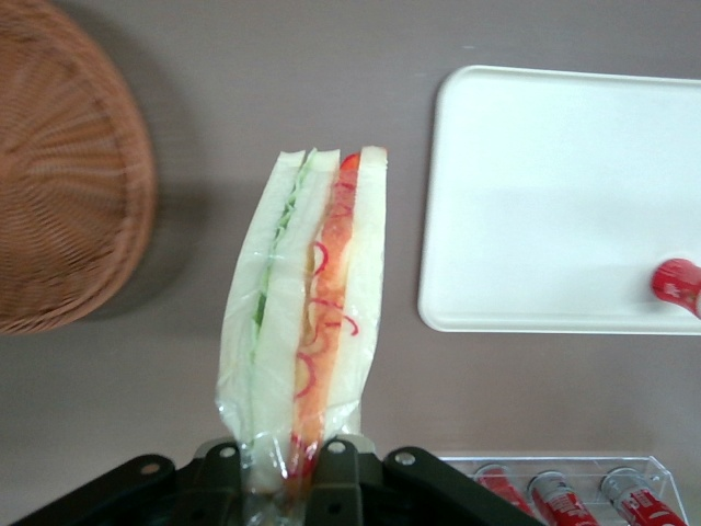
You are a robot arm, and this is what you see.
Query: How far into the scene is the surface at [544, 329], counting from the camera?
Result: Roughly 47.5cm.
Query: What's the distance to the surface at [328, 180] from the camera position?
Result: It's about 18.3cm away.
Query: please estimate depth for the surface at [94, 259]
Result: Close to 40.4cm.
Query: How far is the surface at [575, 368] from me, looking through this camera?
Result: It's about 49.6cm away.
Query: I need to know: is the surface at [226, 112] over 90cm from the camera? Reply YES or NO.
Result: NO
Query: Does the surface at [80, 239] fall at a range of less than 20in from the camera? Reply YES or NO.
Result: YES
